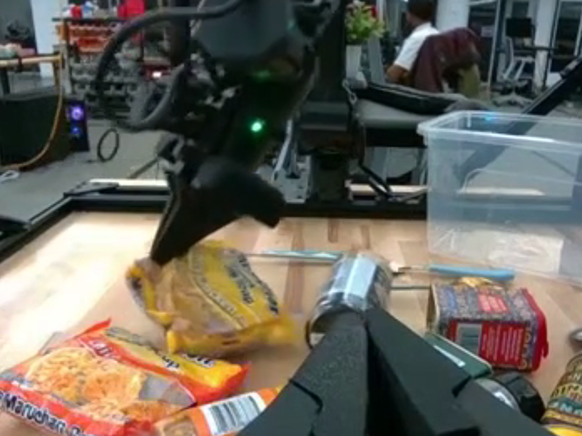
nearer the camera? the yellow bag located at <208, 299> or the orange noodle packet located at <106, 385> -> the orange noodle packet
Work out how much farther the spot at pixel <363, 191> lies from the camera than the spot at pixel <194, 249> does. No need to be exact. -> 38 centimeters
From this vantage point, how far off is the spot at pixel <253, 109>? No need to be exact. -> 42 centimeters
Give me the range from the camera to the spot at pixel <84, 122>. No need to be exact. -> 494 centimeters
